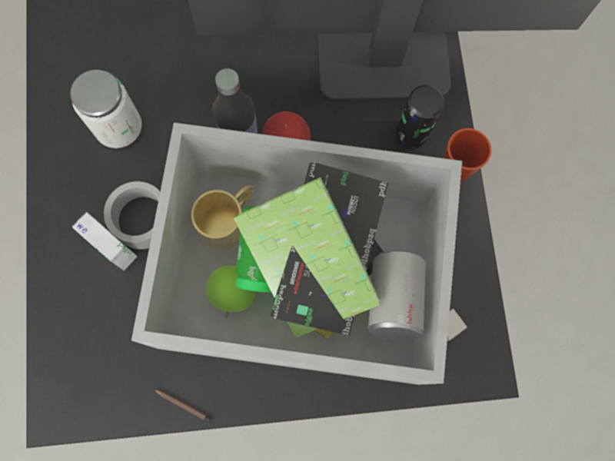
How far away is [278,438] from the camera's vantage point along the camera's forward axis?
5.557 feet

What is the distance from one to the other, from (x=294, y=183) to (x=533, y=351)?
3.310ft

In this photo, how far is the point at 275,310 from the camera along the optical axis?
0.874 meters

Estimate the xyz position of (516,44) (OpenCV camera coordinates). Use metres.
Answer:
(0.620, -0.549, 1.969)

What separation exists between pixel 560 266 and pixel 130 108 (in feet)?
4.202

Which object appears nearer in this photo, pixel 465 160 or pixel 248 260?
pixel 248 260

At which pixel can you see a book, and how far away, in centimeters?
(314, 242), 87.0 centimeters

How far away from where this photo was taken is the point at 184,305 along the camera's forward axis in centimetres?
102.6

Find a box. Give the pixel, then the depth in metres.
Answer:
(104,241), 0.968 metres

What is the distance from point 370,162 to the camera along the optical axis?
3.045 ft

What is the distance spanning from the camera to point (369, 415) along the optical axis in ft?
5.615

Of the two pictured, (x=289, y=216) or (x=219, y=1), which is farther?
(x=219, y=1)

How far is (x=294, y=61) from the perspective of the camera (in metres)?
1.130

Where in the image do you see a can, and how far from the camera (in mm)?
[419, 116], 970 mm

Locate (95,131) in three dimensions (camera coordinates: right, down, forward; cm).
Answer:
(-32.6, -15.2, 102.3)

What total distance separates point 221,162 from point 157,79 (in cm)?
21.7

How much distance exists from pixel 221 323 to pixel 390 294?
284mm

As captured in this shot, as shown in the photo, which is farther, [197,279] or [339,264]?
[197,279]

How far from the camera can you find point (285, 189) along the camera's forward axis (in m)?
1.073

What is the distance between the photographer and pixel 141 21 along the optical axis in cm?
114.2
